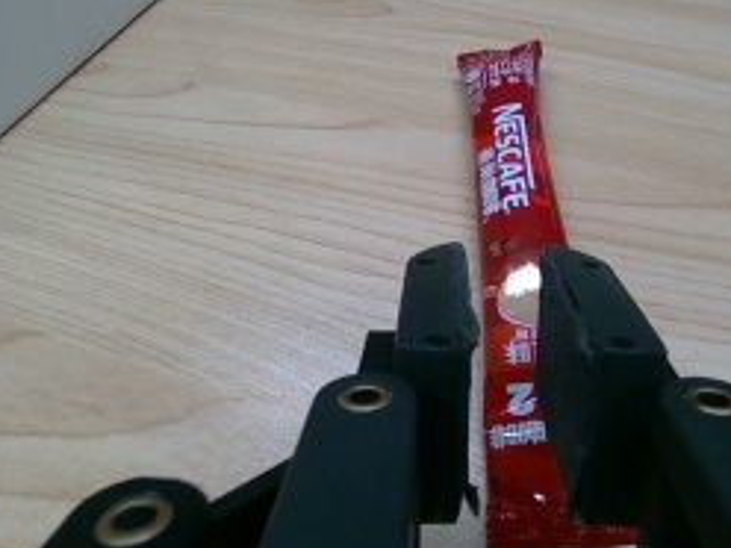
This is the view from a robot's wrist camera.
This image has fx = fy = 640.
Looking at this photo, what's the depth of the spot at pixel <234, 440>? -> approximately 13.7 cm
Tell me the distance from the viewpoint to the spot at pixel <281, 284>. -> approximately 16.2 cm
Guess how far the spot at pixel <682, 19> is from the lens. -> approximately 22.0 cm
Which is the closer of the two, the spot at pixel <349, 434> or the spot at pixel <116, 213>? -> the spot at pixel <349, 434>
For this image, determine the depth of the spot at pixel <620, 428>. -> approximately 7.3 cm
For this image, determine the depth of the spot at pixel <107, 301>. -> approximately 16.4 cm
